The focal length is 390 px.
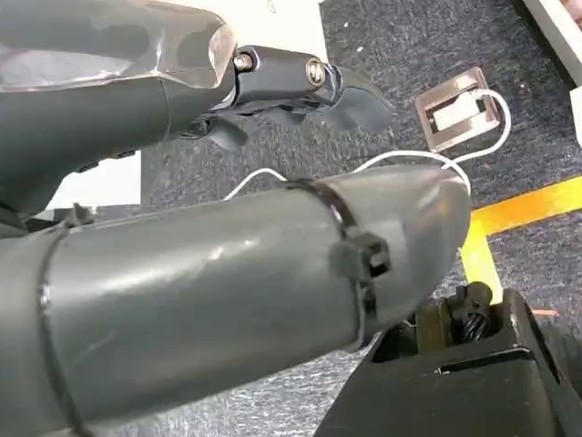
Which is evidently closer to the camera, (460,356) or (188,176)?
(460,356)

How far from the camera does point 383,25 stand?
0.74 metres

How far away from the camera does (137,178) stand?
1.16 metres

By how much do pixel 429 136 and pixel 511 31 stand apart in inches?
7.63

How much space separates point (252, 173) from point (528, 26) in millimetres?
558

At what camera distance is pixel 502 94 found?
0.58 metres

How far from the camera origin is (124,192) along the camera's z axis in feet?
3.78

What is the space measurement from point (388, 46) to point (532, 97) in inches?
10.92

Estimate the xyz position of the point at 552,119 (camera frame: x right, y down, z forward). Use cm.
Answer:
(36.2, -13.8, 53.3)

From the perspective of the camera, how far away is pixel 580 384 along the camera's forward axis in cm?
45.6

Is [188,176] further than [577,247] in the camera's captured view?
Yes

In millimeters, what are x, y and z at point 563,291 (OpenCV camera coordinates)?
(345, 93, 486)

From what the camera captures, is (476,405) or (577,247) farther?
(577,247)

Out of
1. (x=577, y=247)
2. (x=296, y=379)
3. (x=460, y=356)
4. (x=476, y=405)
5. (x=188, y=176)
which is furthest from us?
(x=188, y=176)

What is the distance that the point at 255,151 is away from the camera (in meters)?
0.88

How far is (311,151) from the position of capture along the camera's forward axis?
77.7 cm

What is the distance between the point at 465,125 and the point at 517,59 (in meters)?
0.12

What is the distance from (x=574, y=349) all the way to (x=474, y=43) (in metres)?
0.47

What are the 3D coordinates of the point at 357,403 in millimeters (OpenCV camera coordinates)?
(28, 77, 162)

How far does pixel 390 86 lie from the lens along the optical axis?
0.70m

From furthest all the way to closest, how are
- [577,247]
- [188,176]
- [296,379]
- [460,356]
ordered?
[188,176] > [296,379] > [577,247] > [460,356]

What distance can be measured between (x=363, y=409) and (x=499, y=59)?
61.3 centimetres

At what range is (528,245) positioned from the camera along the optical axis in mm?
519
